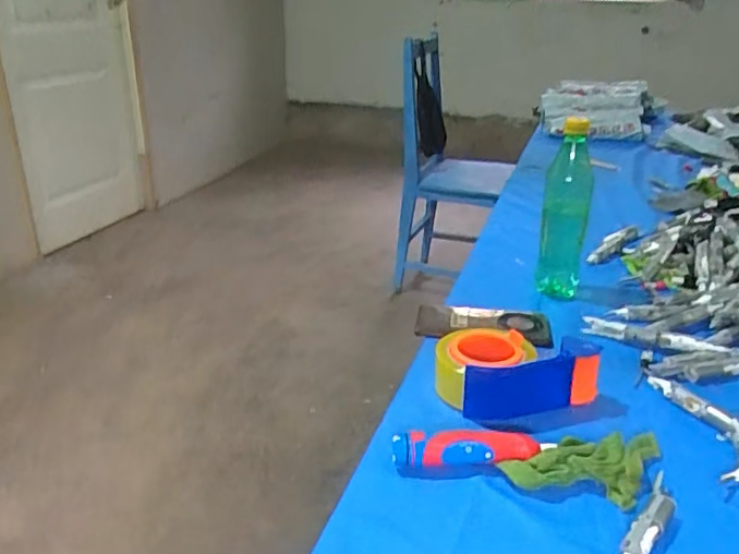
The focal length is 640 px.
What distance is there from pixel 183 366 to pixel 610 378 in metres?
1.466

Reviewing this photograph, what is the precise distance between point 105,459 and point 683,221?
1386 mm

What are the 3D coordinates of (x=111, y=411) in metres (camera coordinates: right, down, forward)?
(-0.707, 0.369, 1.760)

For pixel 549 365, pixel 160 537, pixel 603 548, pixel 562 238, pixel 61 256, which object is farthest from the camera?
pixel 61 256

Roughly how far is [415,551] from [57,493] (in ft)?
4.149

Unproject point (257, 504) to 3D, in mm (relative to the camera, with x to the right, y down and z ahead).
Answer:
(-238, 484, 1368)

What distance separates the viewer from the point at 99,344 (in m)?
2.025

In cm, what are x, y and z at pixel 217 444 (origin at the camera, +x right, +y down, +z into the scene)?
(-38.1, 41.9, 160.8)

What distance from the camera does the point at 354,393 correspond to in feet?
5.611

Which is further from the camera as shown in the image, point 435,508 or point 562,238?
point 562,238

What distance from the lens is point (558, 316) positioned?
840 mm

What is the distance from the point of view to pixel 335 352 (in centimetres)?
188.5

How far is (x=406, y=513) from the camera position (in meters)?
0.535

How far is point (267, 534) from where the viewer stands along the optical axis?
133.2cm

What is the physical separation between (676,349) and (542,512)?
1.014 ft

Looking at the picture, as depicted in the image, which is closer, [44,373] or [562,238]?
[562,238]

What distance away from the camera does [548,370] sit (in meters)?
0.633

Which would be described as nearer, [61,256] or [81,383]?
[81,383]

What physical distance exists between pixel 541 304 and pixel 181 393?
121.0 centimetres

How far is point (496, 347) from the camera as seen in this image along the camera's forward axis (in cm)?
66.9

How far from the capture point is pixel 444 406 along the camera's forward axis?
2.139ft

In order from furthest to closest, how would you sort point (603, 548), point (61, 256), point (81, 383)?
point (61, 256) → point (81, 383) → point (603, 548)

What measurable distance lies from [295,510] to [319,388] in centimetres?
39.6
